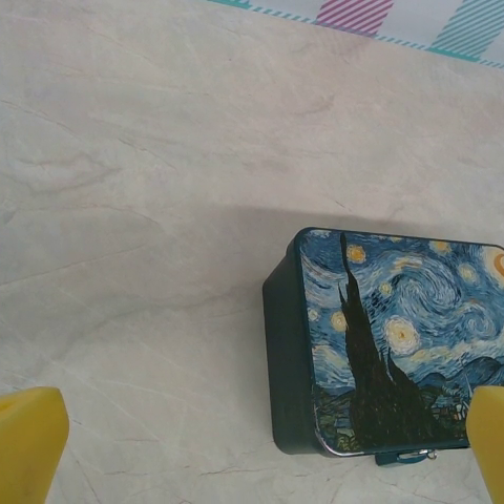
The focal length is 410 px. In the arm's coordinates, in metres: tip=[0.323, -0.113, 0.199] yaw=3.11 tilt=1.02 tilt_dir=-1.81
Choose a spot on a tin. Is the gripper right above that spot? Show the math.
Tin: at (417, 336)
Where the gripper would land: (167, 460)
Error right in the image ≈ 0.129 m
Error up in the image ≈ 0.063 m
Image right, in the arm's axes = (cos(yaw), sin(yaw)) = (cos(3.11), sin(3.11)) = (-1.000, 0.032)
Image up, in the arm's axes = (-sin(yaw), cos(yaw)) = (-0.032, -1.000)
Move = error right · image right + error up · image up = 0.129 · (-1.000, 0.032) + 0.063 · (-0.032, -1.000) = (-0.131, -0.059) m
Goal = tip + move = (0.323, -0.113) + (-0.131, -0.059) = (0.192, -0.172) m
Length of the move = √((-0.131)² + (-0.059)²) = 0.144 m
Lined up (within 0.02 m)? 0.144 ≥ 0.02, so no
